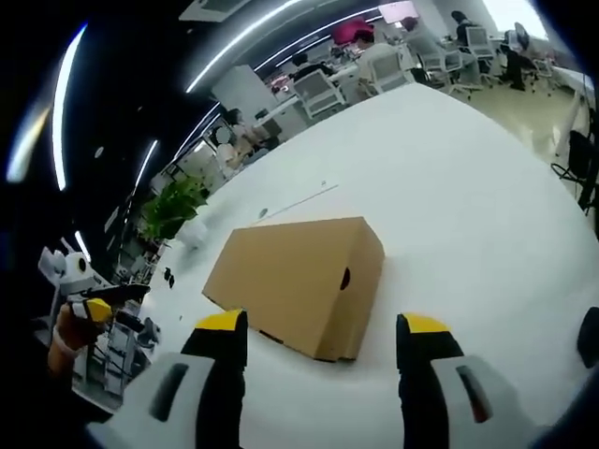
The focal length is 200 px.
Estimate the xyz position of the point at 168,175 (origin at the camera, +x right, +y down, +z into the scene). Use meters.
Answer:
(-4.251, -1.546, 4.516)

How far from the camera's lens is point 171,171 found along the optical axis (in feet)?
15.310

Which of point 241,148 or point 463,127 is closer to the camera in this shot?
point 463,127

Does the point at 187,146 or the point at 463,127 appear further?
the point at 187,146

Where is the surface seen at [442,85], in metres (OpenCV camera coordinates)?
(1.941, -2.127, 1.867)

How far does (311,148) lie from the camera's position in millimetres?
707

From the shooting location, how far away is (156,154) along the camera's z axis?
3.993 meters

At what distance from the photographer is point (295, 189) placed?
0.562 m

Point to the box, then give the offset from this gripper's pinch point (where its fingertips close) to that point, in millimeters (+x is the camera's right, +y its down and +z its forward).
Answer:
(298,281), offset (-27, 3, 83)

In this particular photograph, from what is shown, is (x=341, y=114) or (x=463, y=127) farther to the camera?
(x=341, y=114)

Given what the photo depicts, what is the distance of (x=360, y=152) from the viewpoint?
0.490 meters

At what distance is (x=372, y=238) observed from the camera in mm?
227

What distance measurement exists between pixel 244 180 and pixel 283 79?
488.1cm

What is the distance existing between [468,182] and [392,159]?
18.7 centimetres

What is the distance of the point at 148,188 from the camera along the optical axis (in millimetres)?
4112

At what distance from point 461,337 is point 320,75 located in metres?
2.496

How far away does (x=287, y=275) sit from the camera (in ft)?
0.738

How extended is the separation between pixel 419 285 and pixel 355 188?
10.00 inches
